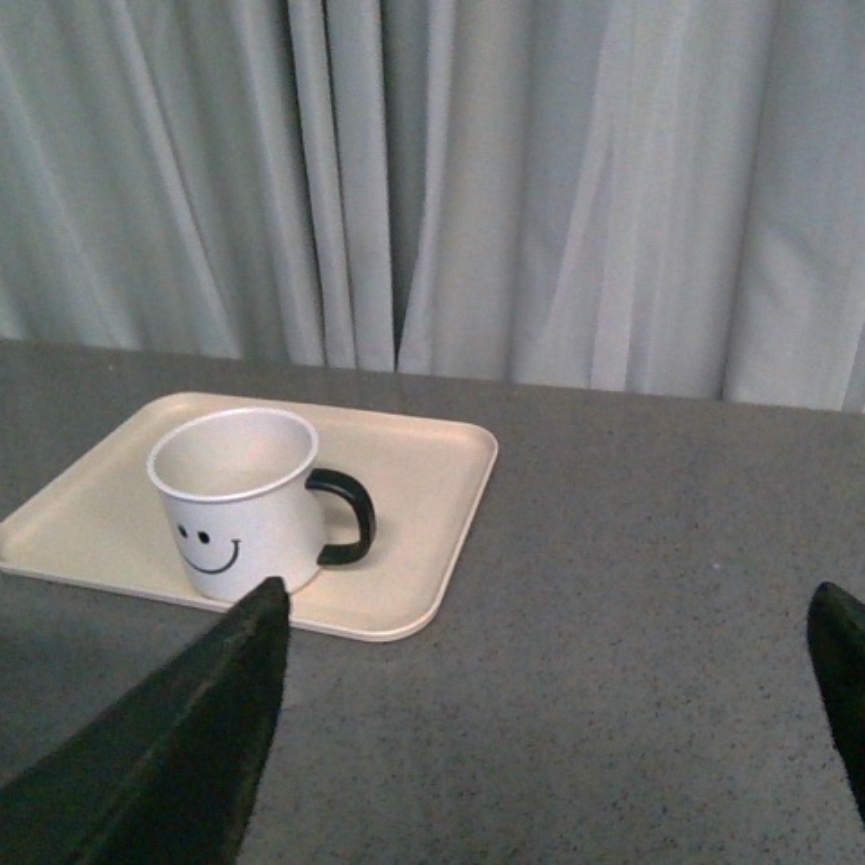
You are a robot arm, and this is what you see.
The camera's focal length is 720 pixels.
1. Distance the end effector must still advance to draw level with the mug?
304 millimetres.
2. How far to the left or right of where the gripper is pointing is the mug?
Left 170 millimetres.
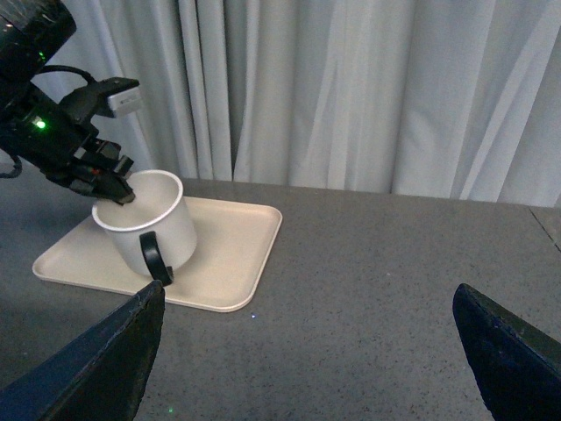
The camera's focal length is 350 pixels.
3. Distance the end effector must still advance to draw level with the mug?
232 millimetres.
4. How far to the left or right of where the gripper is pointing is the mug?
Left 145 millimetres.
